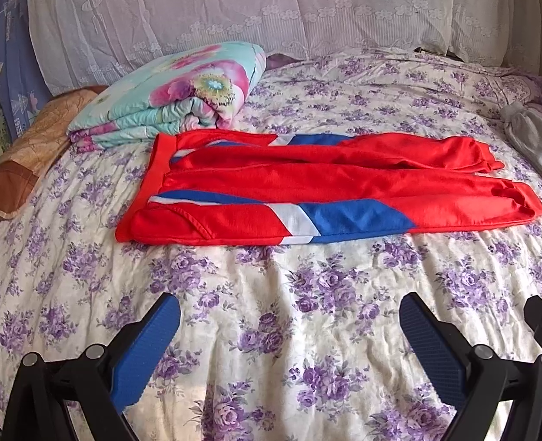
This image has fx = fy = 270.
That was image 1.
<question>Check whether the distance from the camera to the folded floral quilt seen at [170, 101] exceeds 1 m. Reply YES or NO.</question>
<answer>NO</answer>
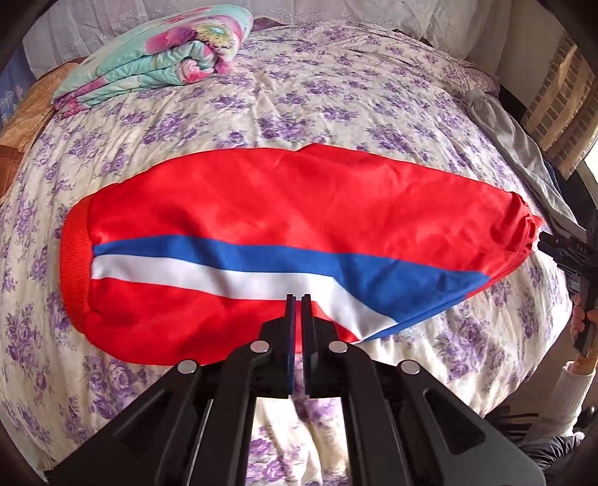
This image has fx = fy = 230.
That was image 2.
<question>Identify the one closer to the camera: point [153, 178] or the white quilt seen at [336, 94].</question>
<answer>In the comparison between point [153, 178] and the white quilt seen at [336, 94], the closer to the camera is point [153, 178].</answer>
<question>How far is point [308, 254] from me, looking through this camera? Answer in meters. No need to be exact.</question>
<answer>Point [308, 254] sits 0.17 m from the camera.</answer>
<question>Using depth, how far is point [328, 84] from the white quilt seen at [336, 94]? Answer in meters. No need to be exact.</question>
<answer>The real-world distance between point [328, 84] and the white quilt seen at [336, 94] is approximately 0.05 m.</answer>
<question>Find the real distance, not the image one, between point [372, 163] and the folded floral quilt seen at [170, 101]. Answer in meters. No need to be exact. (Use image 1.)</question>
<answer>Going straight from point [372, 163] to the folded floral quilt seen at [170, 101] covers 0.38 m.</answer>
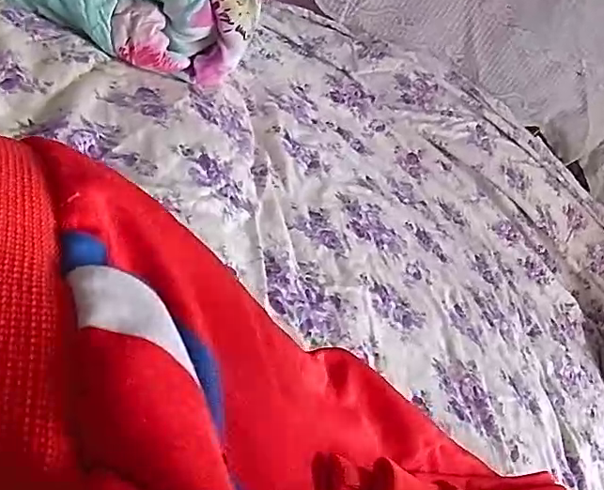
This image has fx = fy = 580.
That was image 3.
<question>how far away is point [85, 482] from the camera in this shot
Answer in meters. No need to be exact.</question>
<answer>In this image, the depth of point [85, 482] is roughly 0.07 m.</answer>
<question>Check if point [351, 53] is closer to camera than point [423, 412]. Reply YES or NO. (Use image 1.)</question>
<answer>NO</answer>
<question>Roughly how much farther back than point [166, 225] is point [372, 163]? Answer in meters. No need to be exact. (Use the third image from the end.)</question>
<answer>The front-to-back separation from point [166, 225] back to point [372, 163] is 0.07 m.</answer>
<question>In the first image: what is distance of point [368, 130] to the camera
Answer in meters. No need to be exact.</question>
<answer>The distance between the lens and point [368, 130] is 0.48 m.</answer>
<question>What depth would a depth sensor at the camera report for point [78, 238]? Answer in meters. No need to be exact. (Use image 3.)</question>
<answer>Measured from the camera, point [78, 238] is 0.09 m away.</answer>
